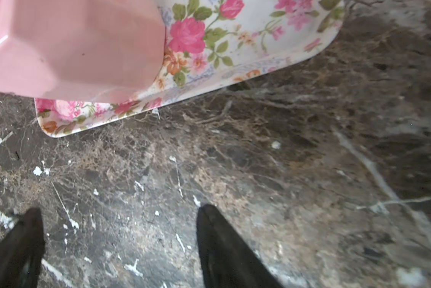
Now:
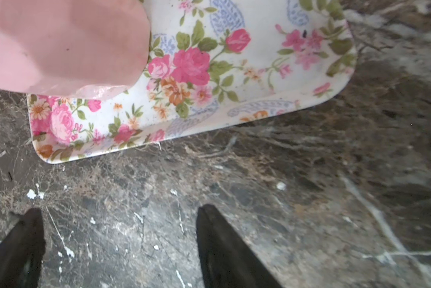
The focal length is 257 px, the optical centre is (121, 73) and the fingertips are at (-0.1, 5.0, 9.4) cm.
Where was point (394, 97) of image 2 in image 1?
[385, 50]
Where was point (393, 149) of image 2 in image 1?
[385, 101]
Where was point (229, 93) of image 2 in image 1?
[224, 59]
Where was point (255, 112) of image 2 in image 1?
[248, 71]
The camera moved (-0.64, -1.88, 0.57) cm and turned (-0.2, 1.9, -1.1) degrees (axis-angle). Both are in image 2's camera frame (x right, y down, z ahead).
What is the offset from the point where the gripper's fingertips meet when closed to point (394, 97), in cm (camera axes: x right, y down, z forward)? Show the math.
In image 1: (385, 50)
Lens distortion: small
With the camera's turn undone = (385, 50) rotated by (0.2, -1.9, 1.1) degrees = (369, 55)
Parallax in y = 55 - 97 = -42 px
Pixels from centre = 55 - 73 = -18 px
Depth = (focal length * move down - pixels from centre * move ahead) / parallax = (257 * (-1.88) - (-18) * 0.57) / (-42) = (-483.16 - (-10.26)) / (-42) = -472.9 / (-42) = 11.3 cm
Right of the camera = (x - centre x) * depth / focal length = (394 - 121) * 11.3 / 257 = 12.0 cm
Down from the camera = (y - centre y) * depth / focal length = (97 - 73) * 11.3 / 257 = 1.1 cm
From the fingertips = (right, down, depth) - fingertips = (12.0, 1.1, 11.3) - (-0.1, 5.0, 9.4) = (12.1, -3.9, 1.9) cm
Between the fingers? no
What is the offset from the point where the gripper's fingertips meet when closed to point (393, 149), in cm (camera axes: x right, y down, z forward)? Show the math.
In image 1: (385, 101)
Lens distortion: small
With the camera's turn undone = (385, 101) rotated by (0.2, -1.9, 1.1) degrees = (367, 104)
Parallax in y = 104 - 149 = -45 px
Pixels from centre = 104 - 73 = 31 px
Depth = (focal length * move down - pixels from centre * move ahead) / parallax = (257 * (-1.88) - 31 * 0.57) / (-45) = (-483.16 - 17.67) / (-45) = -500.83 / (-45) = 11.1 cm
Right of the camera ~ 11.8 cm
Down from the camera ~ 3.1 cm
From the fingertips = (right, down, depth) - fingertips = (11.8, 3.1, 11.1) - (-0.1, 5.0, 9.4) = (11.9, -1.9, 1.7) cm
Between the fingers? no
